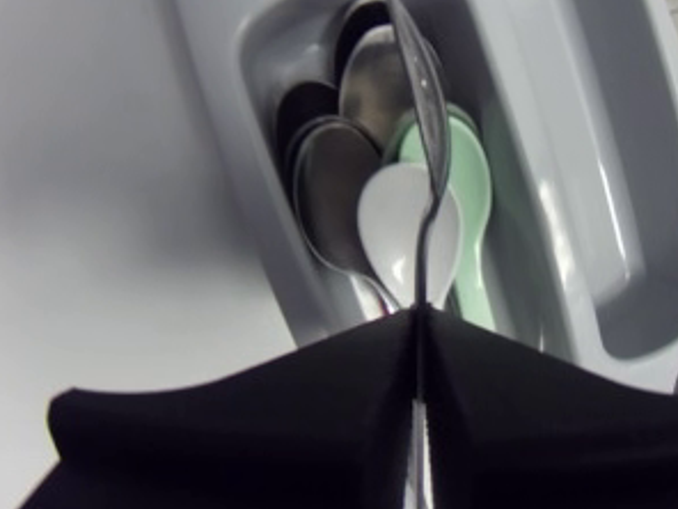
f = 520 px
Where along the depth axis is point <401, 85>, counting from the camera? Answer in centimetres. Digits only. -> 12.5
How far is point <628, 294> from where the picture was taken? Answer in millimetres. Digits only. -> 155
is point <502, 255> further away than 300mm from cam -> No
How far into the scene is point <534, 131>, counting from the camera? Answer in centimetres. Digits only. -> 11.6
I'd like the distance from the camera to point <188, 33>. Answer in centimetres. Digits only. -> 11.1
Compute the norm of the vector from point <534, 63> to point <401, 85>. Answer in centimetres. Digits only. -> 4.9
